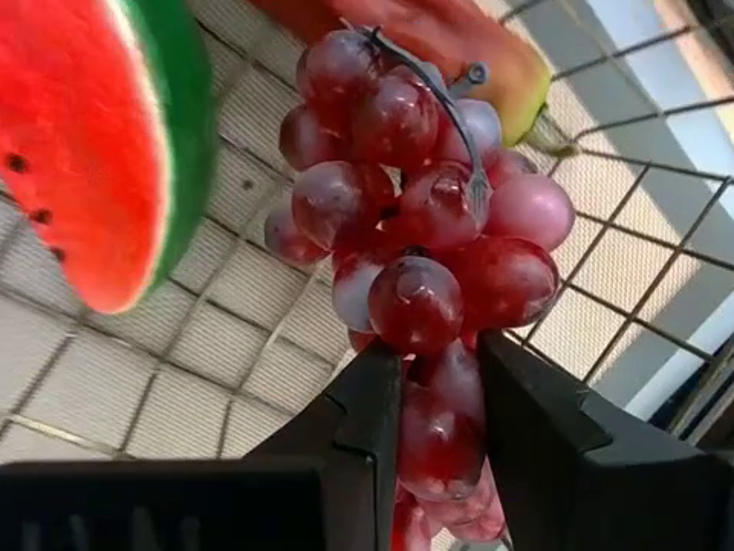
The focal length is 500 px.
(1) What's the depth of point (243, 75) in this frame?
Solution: roughly 17.0 centimeters
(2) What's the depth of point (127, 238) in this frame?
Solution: roughly 16.2 centimeters
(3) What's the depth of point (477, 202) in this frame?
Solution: roughly 10.5 centimeters
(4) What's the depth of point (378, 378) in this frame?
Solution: roughly 8.0 centimeters
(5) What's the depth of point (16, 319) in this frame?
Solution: roughly 19.2 centimeters
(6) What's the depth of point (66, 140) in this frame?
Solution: roughly 15.0 centimeters
